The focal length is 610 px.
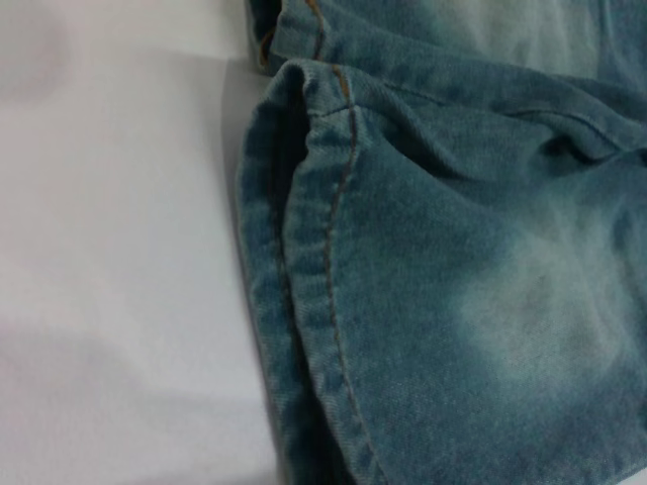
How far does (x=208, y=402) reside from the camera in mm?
169

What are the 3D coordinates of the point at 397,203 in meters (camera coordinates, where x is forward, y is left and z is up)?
(0.188, -0.025, 0.013)

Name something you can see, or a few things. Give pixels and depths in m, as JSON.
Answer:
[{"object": "table", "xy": [112, 254], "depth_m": 0.157}]

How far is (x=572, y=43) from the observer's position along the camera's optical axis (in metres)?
0.352

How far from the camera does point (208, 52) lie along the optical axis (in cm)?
18.5

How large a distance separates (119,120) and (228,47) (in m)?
0.046

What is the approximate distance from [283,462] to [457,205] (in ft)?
0.326

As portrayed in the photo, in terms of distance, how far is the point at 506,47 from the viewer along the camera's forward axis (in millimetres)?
303

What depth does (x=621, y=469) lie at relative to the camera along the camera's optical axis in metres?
0.282

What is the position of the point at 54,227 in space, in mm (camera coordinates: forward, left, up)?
(148, 63, 4)

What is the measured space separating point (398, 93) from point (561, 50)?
166 millimetres

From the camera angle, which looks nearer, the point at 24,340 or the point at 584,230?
the point at 24,340

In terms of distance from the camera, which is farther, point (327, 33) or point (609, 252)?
point (609, 252)

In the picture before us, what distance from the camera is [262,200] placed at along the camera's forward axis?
17.8 centimetres

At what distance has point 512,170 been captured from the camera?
0.243 metres

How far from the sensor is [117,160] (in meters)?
0.161

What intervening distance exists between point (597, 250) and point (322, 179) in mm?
185

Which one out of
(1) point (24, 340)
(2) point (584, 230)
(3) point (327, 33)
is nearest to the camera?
(1) point (24, 340)
